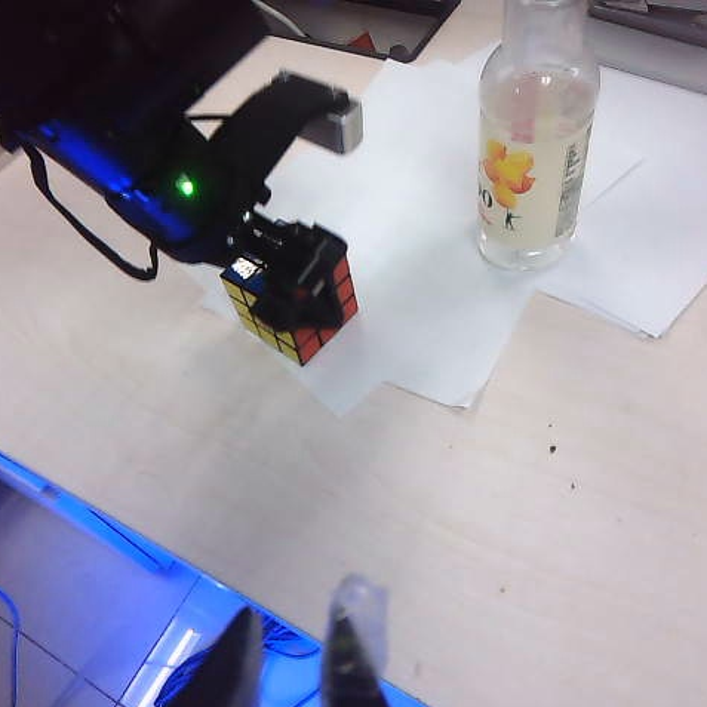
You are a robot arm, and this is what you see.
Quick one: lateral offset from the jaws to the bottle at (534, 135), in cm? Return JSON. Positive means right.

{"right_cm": 10.0}

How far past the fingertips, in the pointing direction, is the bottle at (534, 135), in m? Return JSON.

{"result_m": 0.314}

